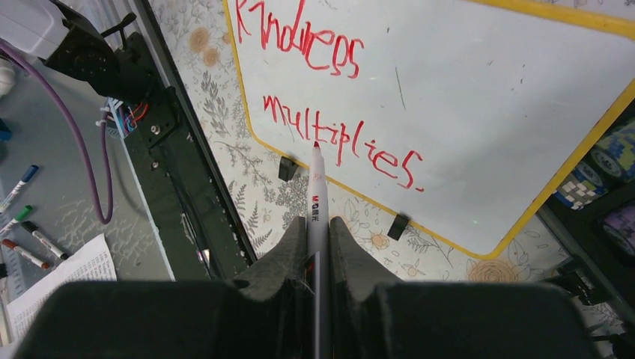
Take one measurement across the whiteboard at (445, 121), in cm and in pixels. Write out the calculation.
Real size ≈ 30.0 cm
Edge pixels: (239, 74), (583, 153)
Size in pixels = √((583 - 239)² + (153 - 74)²) = 353 px
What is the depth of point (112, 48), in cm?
56.7
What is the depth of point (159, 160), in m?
0.494
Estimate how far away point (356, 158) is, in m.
0.315
